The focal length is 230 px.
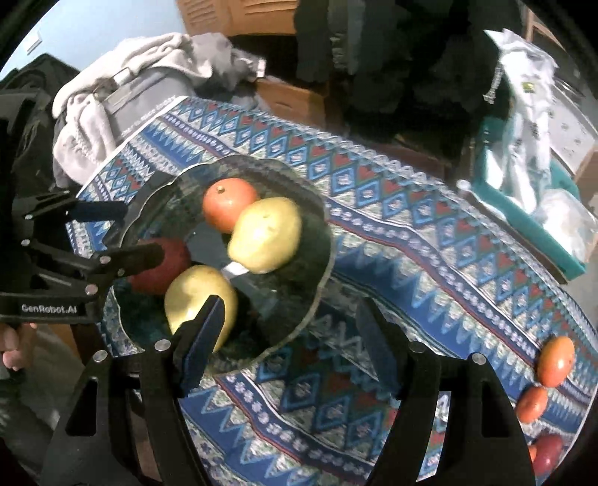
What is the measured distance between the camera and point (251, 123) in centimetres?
33.5

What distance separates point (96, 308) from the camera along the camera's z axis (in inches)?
3.01

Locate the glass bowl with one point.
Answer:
(321, 262)

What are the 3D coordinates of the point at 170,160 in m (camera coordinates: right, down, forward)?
(-0.209, -0.143, 0.351)

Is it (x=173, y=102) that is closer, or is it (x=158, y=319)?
(x=158, y=319)

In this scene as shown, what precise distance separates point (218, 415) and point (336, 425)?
0.358ft

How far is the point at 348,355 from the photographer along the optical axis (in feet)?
0.549

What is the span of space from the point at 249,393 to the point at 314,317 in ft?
0.306

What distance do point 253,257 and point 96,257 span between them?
0.130 meters

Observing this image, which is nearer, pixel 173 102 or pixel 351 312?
pixel 351 312

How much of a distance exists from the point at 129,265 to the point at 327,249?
0.146 meters

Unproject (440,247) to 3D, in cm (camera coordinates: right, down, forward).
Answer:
(15.4, 0.6, 19.8)

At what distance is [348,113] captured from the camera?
701mm

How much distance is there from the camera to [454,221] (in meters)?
0.206

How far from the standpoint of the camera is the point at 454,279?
190mm

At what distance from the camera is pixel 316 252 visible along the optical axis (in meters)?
0.196

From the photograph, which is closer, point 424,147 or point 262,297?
point 262,297

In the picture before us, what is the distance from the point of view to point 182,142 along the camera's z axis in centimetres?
36.3
